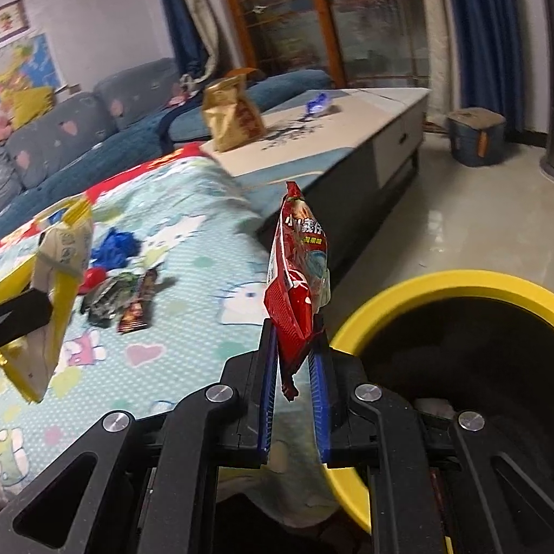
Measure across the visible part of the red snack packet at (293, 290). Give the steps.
Real size ≈ 2.4 cm
Edge pixels: (266, 286), (329, 296)
Size in pixels = √((329 - 266)² + (296 - 286)²) = 64 px
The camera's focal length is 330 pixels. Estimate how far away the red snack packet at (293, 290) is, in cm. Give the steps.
Distance = focal length × real size / size in pixels = 330 × 2.4 / 64 = 12.4 cm
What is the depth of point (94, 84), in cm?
250.6
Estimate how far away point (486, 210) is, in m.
1.201
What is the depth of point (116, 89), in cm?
244.1
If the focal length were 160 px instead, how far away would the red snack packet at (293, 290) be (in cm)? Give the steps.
Distance = focal length × real size / size in pixels = 160 × 2.4 / 64 = 6.0 cm
